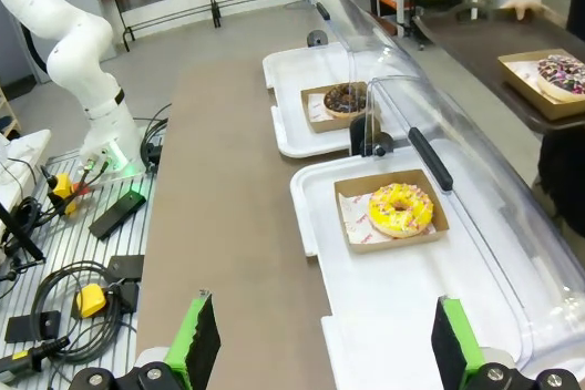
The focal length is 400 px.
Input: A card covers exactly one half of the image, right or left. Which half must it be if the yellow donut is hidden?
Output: right
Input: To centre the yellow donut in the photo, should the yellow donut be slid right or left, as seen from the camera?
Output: left
